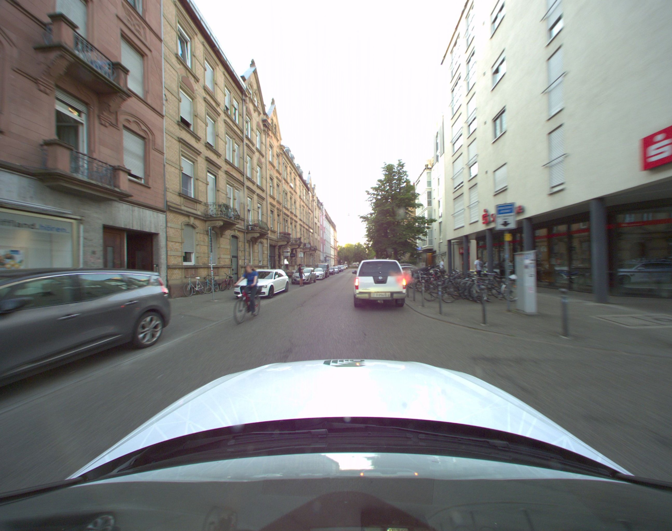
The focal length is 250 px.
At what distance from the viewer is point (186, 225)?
13.5 metres

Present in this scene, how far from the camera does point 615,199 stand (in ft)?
27.4

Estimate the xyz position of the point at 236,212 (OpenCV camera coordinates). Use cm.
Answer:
(-692, -336, 1671)

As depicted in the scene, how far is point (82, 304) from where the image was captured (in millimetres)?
3972

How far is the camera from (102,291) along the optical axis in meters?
4.90

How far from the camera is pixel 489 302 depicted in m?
8.78

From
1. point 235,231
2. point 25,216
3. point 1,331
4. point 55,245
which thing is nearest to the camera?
point 1,331

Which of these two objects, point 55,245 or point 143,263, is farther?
point 143,263

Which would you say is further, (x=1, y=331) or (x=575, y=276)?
(x=575, y=276)

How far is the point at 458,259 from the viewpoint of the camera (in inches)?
1063

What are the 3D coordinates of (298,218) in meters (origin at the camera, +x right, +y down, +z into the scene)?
(-6.61, -6.88, 38.93)

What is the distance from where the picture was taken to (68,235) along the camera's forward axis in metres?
8.03

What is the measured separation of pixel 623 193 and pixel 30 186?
17.1m

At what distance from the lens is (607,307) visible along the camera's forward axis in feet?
22.7

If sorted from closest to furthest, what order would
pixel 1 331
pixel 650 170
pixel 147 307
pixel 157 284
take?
pixel 1 331, pixel 147 307, pixel 157 284, pixel 650 170

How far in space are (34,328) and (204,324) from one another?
394cm

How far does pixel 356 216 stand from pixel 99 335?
27.3m

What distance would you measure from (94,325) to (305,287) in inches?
570

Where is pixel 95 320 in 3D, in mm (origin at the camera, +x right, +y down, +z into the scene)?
(-3980, 903, 4084)

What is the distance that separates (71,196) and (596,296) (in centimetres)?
1661

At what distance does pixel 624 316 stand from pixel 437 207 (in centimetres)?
2679

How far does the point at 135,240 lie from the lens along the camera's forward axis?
1150 cm
